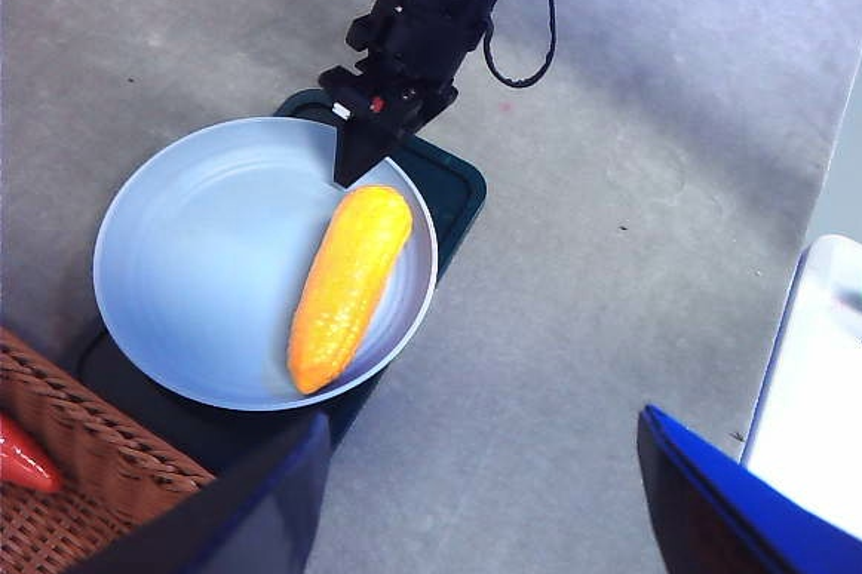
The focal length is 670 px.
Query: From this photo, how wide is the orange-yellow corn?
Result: roughly 48 mm
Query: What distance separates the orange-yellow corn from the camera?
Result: roughly 416 mm
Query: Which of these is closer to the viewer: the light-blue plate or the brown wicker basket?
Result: the brown wicker basket
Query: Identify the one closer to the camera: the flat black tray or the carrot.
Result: the carrot
